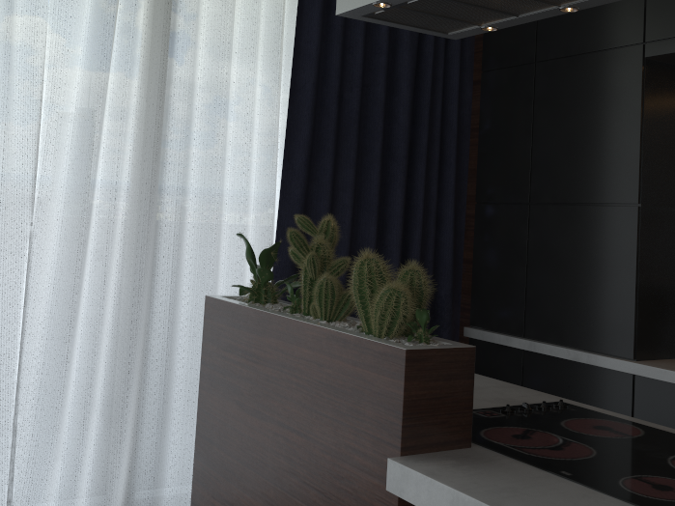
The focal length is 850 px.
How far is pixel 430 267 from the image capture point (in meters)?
3.82

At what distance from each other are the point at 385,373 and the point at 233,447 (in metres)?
0.77

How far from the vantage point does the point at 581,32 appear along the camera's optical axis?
331cm

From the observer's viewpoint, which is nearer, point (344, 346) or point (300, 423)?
point (344, 346)

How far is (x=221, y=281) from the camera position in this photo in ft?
11.2

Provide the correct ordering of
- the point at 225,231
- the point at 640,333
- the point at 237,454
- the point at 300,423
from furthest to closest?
1. the point at 225,231
2. the point at 640,333
3. the point at 237,454
4. the point at 300,423

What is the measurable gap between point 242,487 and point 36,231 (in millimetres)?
1267

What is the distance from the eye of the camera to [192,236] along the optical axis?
3.35 metres

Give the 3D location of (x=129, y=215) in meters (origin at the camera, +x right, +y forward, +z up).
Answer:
(-0.77, 3.21, 0.14)

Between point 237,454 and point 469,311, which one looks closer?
point 237,454

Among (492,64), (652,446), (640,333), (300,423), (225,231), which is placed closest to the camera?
(652,446)

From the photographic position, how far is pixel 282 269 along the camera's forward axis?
11.3ft

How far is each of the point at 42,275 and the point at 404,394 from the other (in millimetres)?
1803

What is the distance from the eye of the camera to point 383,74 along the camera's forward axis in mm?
3599

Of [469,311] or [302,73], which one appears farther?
[469,311]

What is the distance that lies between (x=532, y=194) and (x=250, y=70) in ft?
4.19

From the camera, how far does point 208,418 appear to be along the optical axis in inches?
99.1

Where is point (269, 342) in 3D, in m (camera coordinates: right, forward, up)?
(-0.17, 2.20, -0.22)

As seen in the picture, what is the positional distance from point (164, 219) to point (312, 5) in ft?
3.46

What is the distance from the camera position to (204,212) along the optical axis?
3324 mm

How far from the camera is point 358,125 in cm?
356

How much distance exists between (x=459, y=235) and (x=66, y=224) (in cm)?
174

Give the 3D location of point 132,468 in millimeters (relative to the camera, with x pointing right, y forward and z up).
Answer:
(-749, 3284, -785)
